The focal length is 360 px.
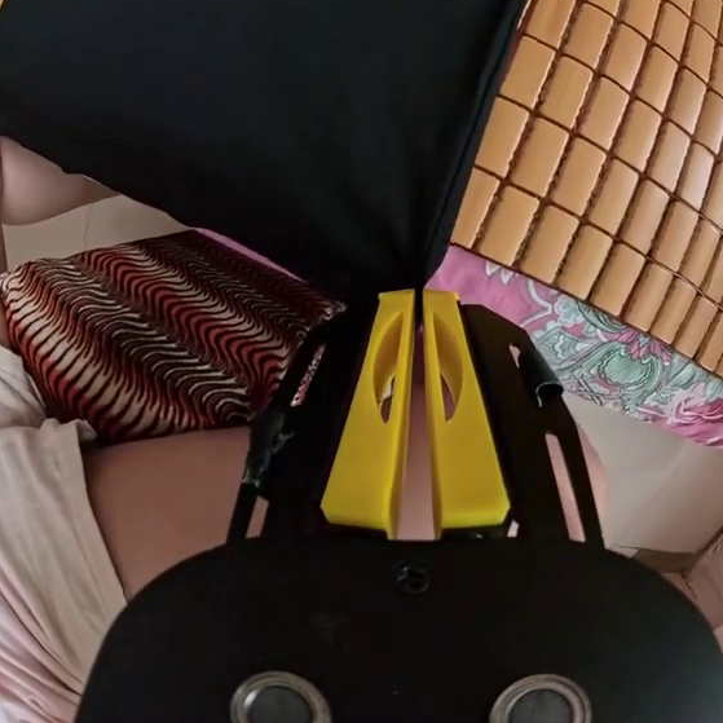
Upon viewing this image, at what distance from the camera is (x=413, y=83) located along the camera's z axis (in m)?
0.149

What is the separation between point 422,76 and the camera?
0.147 meters

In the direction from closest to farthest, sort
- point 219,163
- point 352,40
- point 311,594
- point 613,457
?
point 311,594 → point 352,40 → point 219,163 → point 613,457

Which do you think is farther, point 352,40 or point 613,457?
point 613,457

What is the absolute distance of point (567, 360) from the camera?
21.4cm

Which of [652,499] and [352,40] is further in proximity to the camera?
[652,499]

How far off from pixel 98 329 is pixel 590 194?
0.420 meters

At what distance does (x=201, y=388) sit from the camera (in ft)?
1.065

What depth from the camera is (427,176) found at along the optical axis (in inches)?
6.62

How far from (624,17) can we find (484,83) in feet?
0.363

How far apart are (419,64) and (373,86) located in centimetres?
2.8

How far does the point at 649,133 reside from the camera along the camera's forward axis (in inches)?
5.34

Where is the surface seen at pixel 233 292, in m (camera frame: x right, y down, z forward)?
(-0.167, -0.083, 0.451)

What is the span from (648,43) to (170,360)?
45.4 centimetres

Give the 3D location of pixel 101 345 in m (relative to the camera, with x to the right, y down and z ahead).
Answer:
(-0.246, -0.004, 0.300)

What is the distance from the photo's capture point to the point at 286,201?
0.626 ft

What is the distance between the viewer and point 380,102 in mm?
157

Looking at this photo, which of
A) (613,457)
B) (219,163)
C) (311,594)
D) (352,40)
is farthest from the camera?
(613,457)

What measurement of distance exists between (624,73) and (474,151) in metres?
0.110

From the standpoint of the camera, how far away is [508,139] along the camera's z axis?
0.507 feet

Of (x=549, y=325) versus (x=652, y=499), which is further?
(x=652, y=499)

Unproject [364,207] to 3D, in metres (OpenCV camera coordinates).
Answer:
(0.000, -0.082, 0.183)

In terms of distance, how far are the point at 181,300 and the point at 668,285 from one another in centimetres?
46.1
